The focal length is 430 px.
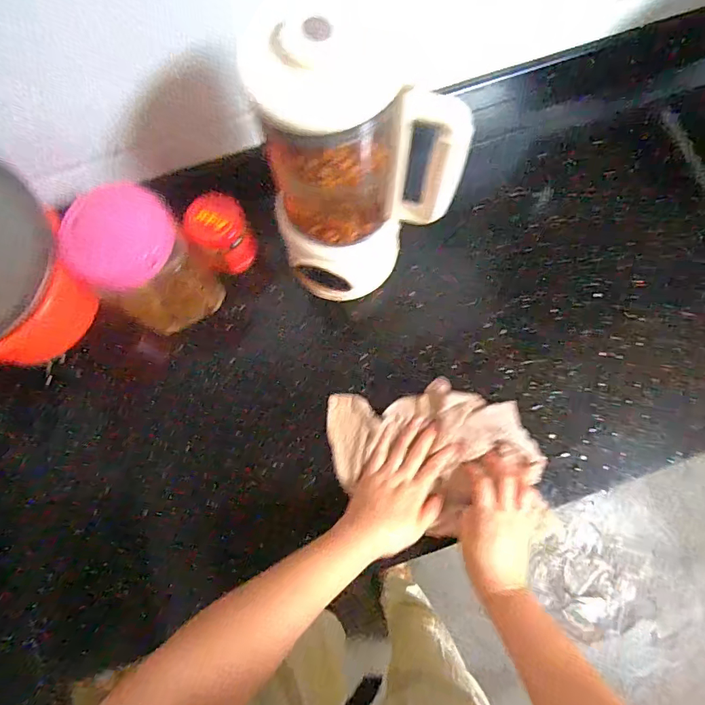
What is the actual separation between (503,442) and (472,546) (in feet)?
0.41

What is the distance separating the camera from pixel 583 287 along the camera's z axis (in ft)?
1.94

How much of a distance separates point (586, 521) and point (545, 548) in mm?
147

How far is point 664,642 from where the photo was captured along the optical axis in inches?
46.22

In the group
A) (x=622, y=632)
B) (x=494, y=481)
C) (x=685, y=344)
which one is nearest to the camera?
(x=494, y=481)

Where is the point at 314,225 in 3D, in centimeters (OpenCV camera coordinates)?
(-4.0, -13.7, 46.7)

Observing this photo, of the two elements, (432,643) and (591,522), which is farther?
(591,522)

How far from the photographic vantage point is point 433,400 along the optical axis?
0.56 meters

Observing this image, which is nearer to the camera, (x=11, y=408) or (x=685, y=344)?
(x=11, y=408)

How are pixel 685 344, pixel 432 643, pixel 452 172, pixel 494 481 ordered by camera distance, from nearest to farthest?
pixel 452 172, pixel 494 481, pixel 685 344, pixel 432 643

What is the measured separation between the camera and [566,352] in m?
0.58

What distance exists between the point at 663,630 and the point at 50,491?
59.09 inches

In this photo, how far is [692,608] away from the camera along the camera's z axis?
1183 millimetres

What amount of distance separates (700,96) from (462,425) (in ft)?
1.91

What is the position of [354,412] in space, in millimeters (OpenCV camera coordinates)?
(3, 77, 558)

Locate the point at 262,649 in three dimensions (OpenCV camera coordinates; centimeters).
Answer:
(-7.6, 25.2, 36.9)

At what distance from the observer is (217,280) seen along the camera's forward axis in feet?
1.89

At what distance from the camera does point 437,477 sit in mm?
525

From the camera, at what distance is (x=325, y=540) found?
46.9 cm

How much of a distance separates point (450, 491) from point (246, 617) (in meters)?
0.27

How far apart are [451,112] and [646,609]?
1450mm

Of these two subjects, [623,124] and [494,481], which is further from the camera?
[623,124]

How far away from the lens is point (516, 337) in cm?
58.1
